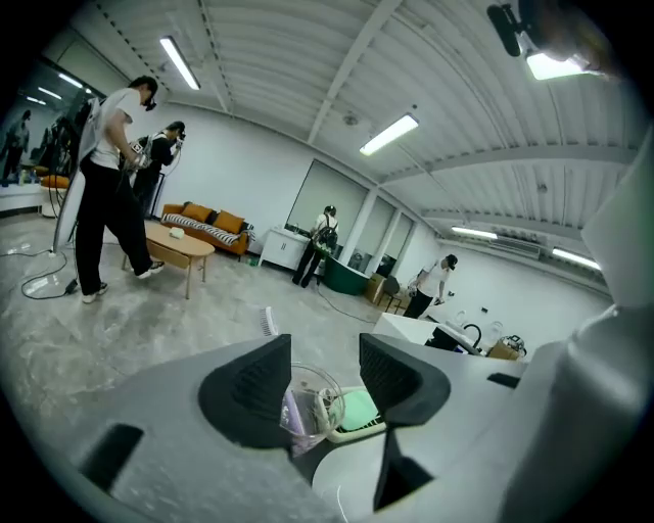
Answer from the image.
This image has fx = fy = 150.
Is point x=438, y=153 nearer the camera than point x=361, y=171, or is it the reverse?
Point x=438, y=153.

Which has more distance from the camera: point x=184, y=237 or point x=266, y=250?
Point x=266, y=250.

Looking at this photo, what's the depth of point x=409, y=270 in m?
4.34 meters.

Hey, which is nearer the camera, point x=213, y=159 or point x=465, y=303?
Point x=213, y=159.

